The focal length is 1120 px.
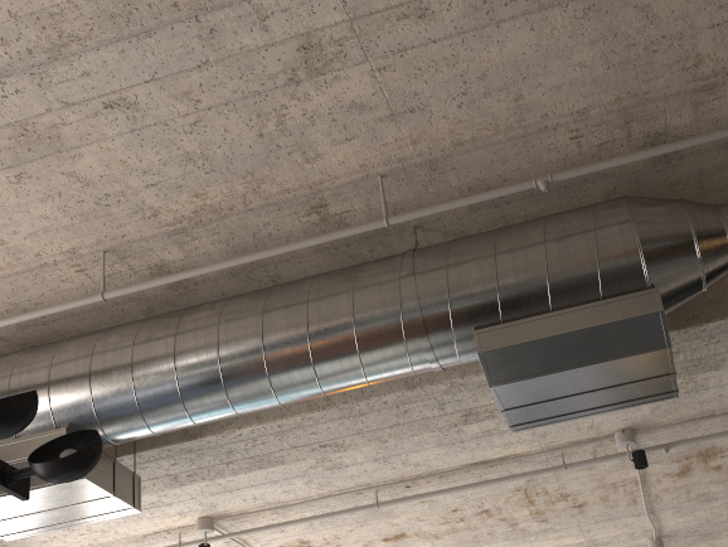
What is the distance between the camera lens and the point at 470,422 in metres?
5.03

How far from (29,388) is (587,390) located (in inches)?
85.2

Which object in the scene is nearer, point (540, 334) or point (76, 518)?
point (540, 334)

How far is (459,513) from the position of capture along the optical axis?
283 inches

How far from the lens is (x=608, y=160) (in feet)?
12.7

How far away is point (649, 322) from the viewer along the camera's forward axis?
3.87m

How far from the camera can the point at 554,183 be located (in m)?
4.30

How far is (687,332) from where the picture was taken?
14.6ft

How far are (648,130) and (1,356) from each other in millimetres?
2709

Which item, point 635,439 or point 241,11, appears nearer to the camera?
point 241,11

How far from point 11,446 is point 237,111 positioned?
1.68 metres

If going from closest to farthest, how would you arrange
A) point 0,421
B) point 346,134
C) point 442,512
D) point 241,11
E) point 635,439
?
point 0,421 → point 241,11 → point 346,134 → point 635,439 → point 442,512

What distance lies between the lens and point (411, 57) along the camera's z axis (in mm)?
3608

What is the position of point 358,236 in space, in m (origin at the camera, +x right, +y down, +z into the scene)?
(-0.02, -0.15, 4.47)

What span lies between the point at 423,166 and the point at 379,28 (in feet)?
2.48

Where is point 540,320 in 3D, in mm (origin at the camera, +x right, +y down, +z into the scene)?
(627, 168, 3955)

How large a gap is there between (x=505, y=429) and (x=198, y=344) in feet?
7.72

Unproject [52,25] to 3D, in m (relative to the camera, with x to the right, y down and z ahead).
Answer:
(-0.92, -0.73, 3.32)

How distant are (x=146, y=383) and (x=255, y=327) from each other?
1.58ft

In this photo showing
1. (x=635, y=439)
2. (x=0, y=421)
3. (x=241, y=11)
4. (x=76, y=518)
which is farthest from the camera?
(x=635, y=439)

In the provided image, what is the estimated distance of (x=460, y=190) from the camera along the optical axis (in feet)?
14.0

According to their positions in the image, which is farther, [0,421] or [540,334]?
[540,334]

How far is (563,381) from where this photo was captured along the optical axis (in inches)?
161
